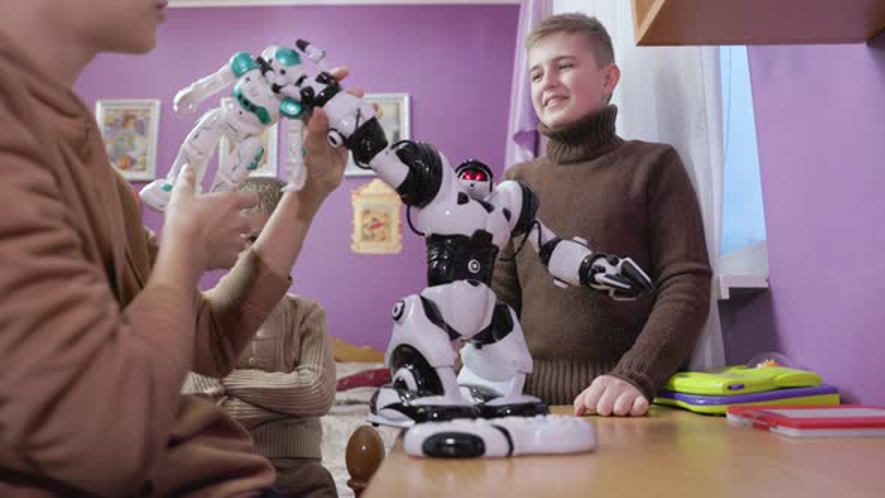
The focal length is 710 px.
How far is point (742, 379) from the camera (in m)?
0.97
